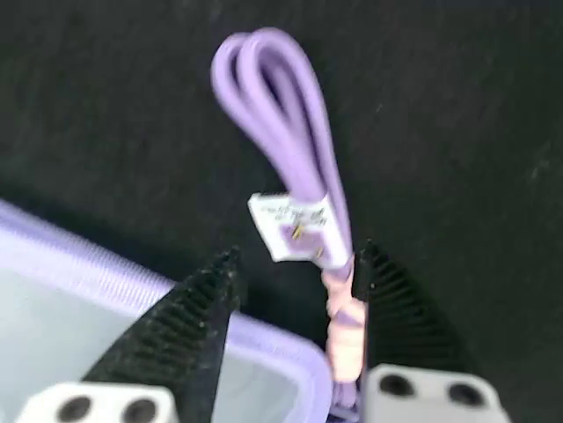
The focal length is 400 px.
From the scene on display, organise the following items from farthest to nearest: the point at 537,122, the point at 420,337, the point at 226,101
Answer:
the point at 537,122
the point at 226,101
the point at 420,337

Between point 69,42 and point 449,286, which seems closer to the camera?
point 69,42

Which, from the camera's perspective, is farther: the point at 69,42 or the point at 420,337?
the point at 69,42

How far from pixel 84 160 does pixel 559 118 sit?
0.627 ft

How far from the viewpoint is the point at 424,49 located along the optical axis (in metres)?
0.154

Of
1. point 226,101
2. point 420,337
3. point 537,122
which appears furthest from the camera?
point 537,122

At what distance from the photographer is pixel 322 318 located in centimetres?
17.2

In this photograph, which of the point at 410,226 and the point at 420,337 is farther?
the point at 410,226

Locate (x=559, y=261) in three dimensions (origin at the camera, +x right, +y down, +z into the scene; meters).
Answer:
(0.129, 0.025, 0.181)

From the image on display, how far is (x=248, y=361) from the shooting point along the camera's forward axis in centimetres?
16.9

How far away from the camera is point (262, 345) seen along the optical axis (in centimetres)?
15.5

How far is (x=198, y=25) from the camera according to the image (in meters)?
0.142

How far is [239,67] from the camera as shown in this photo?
125 millimetres

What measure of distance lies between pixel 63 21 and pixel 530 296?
0.220m

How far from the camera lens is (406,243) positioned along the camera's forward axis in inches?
6.66

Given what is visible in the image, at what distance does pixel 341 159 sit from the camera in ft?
0.519

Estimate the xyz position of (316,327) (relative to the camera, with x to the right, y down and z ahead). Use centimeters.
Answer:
(1.8, 5.2, 17.2)

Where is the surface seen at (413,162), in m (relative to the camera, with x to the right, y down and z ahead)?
(0.056, -0.018, 0.162)

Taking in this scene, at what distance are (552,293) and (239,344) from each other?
145 millimetres

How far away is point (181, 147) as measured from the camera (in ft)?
0.490

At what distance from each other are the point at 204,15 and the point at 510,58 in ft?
0.395

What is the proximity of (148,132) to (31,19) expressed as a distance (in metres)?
0.052

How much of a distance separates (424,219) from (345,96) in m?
0.062
